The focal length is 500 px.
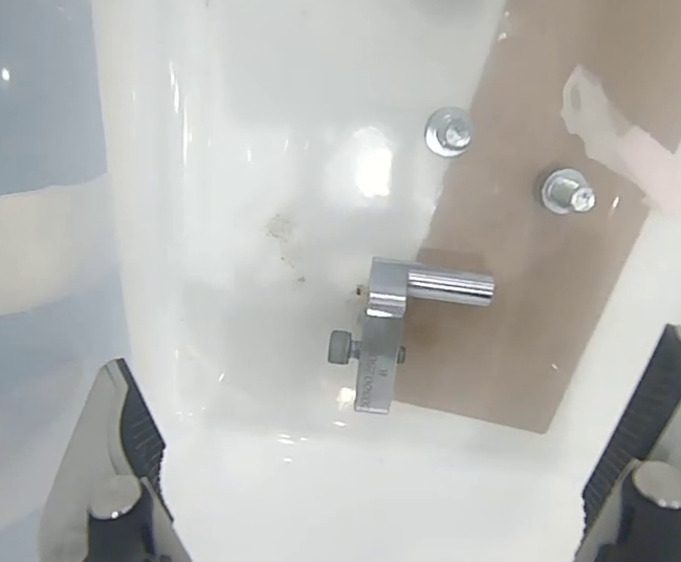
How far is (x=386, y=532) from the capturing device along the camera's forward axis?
0.614 ft

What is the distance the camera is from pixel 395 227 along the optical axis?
5.85 inches

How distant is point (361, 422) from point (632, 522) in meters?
0.107

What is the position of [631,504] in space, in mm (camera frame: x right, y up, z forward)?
(46, -35, 72)

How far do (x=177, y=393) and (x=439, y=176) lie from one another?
0.111 m

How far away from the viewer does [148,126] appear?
142 mm

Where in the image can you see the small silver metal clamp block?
[377,345]

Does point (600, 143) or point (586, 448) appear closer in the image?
point (600, 143)

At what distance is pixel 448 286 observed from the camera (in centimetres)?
14.5

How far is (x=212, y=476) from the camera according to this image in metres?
0.181

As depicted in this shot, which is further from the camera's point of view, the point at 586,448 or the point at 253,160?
the point at 586,448

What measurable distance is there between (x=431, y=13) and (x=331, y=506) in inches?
6.47

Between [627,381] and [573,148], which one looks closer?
[573,148]

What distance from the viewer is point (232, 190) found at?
0.147 m

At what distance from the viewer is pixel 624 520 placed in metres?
0.071

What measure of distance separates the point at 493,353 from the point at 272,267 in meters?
0.076

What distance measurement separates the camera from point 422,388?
0.165 metres

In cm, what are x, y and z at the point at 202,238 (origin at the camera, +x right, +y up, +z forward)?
(-3.9, 1.3, 15.2)
